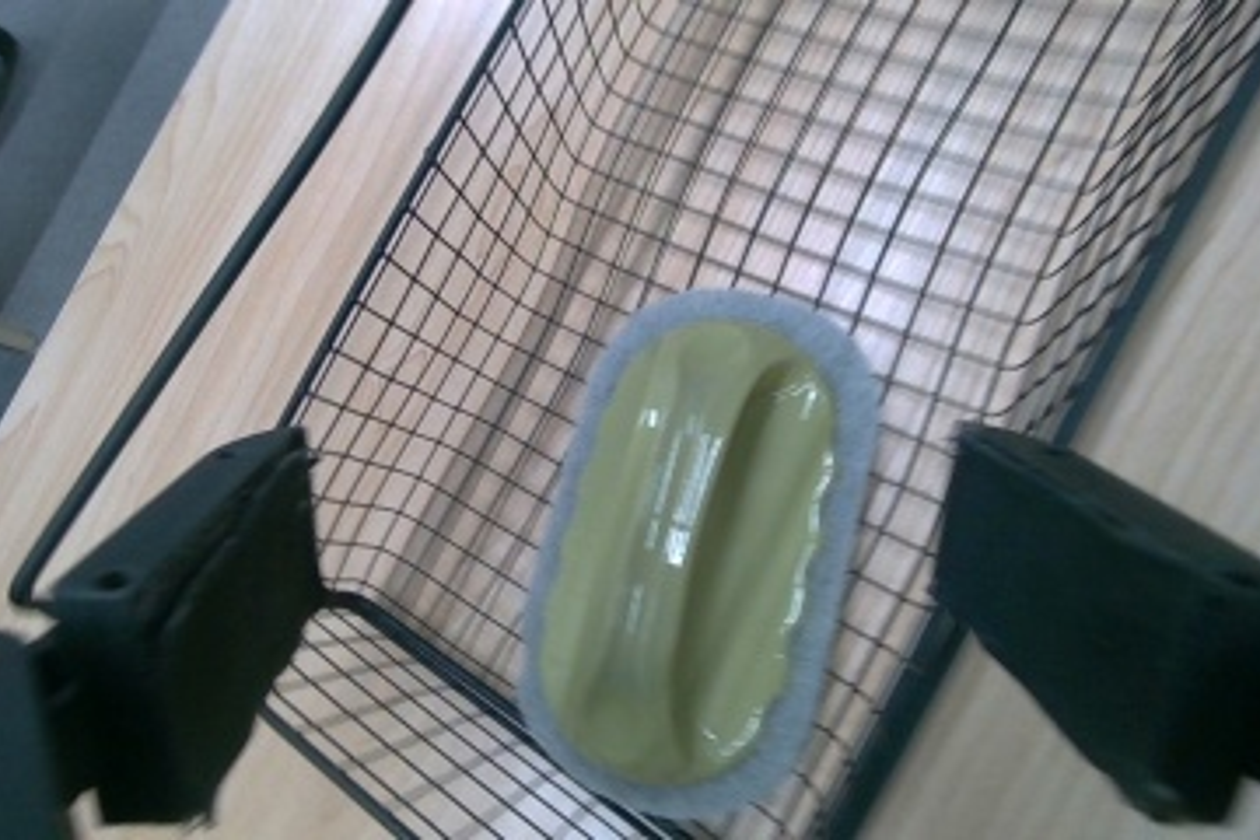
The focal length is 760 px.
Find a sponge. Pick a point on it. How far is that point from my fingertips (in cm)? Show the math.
Where the fingertips would meet: at (611, 470), depth ≈ 11.4 cm
Sponge: at (687, 586), depth ≈ 18.0 cm
Forward = object depth - fingertip depth = 18.0 - 11.4 = 6.6 cm
Right of the fingertips ≈ 2.4 cm
Down from the fingertips ≈ 3.2 cm
Distance = sqrt(forward^2 + right^2 + down^2) = sqrt(6.6^2 + 2.4^2 + 3.2^2) = 7.7 cm
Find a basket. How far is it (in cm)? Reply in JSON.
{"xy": [925, 166], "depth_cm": 21.6}
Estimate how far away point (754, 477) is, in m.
0.186
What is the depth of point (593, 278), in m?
0.248
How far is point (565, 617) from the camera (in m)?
0.189
